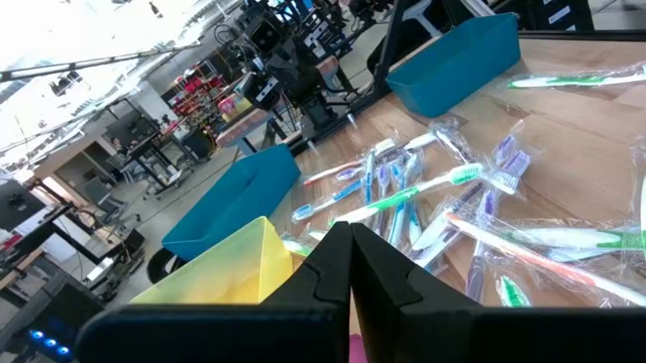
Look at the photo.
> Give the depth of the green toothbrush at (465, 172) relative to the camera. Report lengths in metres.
0.339
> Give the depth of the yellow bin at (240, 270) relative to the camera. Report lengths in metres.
0.475
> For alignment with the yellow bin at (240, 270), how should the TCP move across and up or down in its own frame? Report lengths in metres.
left by 0.134 / down by 0.225
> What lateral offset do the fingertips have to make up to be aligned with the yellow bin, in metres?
left by 0.134
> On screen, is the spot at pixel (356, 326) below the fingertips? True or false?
true
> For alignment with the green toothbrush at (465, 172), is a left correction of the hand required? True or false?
false
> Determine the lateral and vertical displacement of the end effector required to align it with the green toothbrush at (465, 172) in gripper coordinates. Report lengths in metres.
right by 0.135 / down by 0.049
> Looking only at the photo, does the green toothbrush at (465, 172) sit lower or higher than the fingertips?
higher
